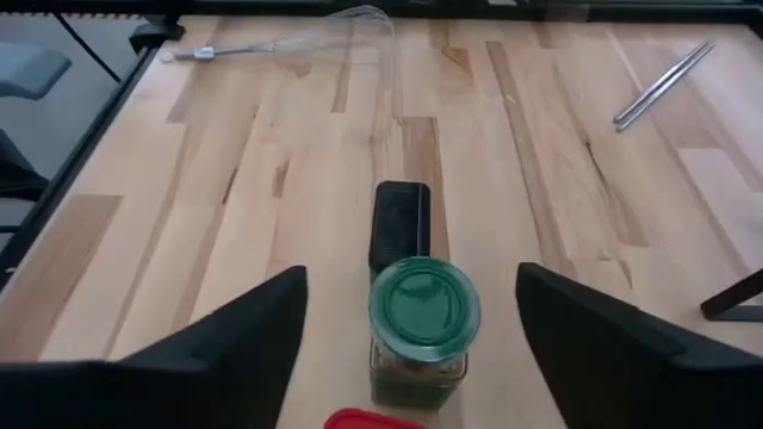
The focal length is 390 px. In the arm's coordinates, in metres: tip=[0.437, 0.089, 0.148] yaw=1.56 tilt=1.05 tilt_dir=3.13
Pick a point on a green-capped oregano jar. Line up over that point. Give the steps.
Green-capped oregano jar: at (423, 315)
Where the gripper would land: (406, 343)
Offset right in the picture: about 0.007 m
Offset up in the picture: about 0.011 m
Picture right, in the arm's axes = (cos(yaw), sin(yaw)) = (cos(1.56), sin(1.56)) = (0.011, 1.000)
Picture up, in the arm's axes = (-sin(yaw), cos(yaw)) = (-1.000, 0.011)
Move = offset right * picture right + offset up * picture up = 0.007 * (0.011, 1.000) + 0.011 * (-1.000, 0.011) = (-0.011, 0.007) m
Target = tip + move = (0.437, 0.089) + (-0.011, 0.007) = (0.426, 0.096) m
Length of the move = sqrt((-0.011)^2 + 0.007^2) = 0.013 m
Already lined up (within 0.02 m)? 0.013 < 0.02, so yes
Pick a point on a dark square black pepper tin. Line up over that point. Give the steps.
Dark square black pepper tin: at (399, 223)
Where the gripper would land: (406, 343)
Offset right in the picture: about 0.001 m
Offset up in the picture: about 0.074 m
Picture right, in the arm's axes = (cos(yaw), sin(yaw)) = (cos(1.56), sin(1.56)) = (0.011, 1.000)
Picture up, in the arm's axes = (-sin(yaw), cos(yaw)) = (-1.000, 0.011)
Move = offset right * picture right + offset up * picture up = 0.001 * (0.011, 1.000) + 0.074 * (-1.000, 0.011) = (-0.074, 0.002) m
Target = tip + move = (0.437, 0.089) + (-0.074, 0.002) = (0.363, 0.091) m
Length of the move = sqrt((-0.074)^2 + 0.002^2) = 0.074 m
Already lined up (within 0.02 m)? 0.074 >= 0.02, so no
